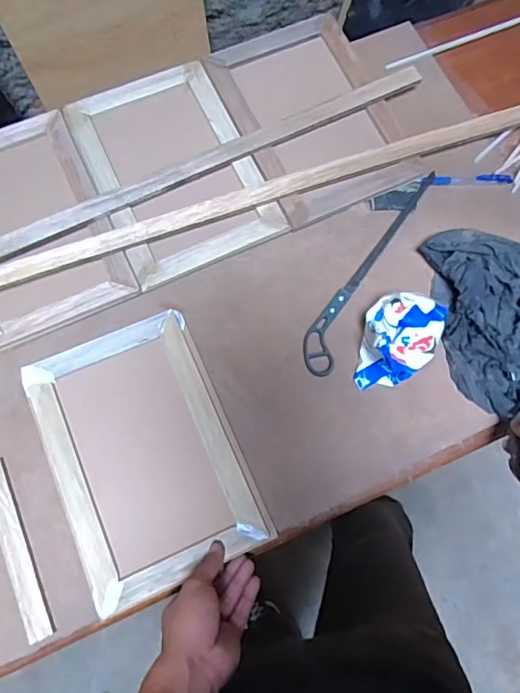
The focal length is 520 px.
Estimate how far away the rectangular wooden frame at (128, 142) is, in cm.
68.9
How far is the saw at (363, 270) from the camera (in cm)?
67.7
